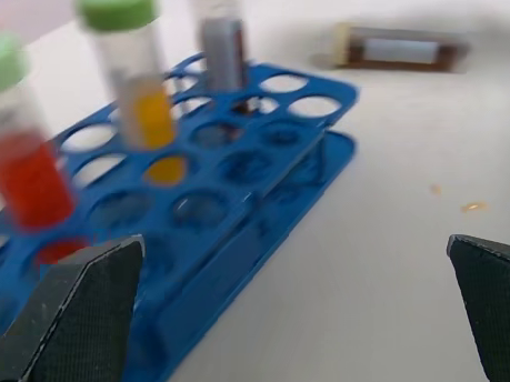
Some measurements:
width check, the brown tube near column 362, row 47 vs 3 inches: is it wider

no

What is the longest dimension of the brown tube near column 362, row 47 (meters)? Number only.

0.109

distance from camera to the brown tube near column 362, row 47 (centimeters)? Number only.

37.2

